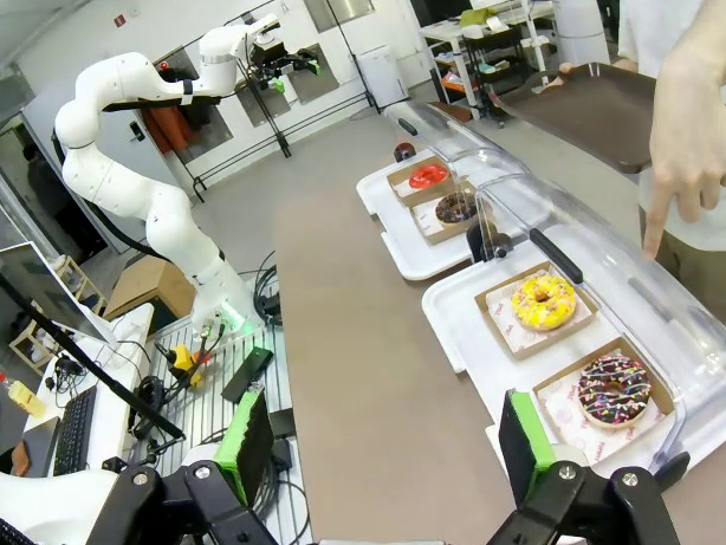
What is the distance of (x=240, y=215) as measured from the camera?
349.8cm

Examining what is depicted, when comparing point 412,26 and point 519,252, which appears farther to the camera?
point 412,26

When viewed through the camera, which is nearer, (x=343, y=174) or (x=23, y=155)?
(x=343, y=174)

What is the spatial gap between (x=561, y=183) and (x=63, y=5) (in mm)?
4786

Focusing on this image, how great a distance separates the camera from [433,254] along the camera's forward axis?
78.9 centimetres

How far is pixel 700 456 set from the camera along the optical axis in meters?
0.34

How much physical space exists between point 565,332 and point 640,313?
218 mm

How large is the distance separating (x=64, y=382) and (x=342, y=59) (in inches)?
154.12

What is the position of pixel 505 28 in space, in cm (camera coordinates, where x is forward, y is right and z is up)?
(269.8, 105.2, 180.3)

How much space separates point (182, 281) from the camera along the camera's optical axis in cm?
286.8

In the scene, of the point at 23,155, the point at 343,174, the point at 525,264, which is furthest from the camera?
the point at 23,155

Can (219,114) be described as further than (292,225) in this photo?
Yes

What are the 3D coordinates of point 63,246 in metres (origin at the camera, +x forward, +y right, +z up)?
(4.231, -3.565, 0.325)

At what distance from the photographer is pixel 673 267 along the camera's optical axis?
2.536 ft

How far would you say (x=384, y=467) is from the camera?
1.726 feet

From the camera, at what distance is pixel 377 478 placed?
516mm

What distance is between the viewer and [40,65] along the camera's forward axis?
126.72 inches

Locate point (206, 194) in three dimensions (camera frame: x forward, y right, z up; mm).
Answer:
(4309, -1663, 833)

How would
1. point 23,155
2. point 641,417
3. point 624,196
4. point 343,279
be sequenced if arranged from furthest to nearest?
point 23,155 → point 624,196 → point 343,279 → point 641,417

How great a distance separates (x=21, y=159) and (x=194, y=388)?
15.094 ft

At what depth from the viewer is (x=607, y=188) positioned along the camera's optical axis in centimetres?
206.2

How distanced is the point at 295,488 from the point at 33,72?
4.93 m

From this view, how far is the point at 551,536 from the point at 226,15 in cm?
455.4
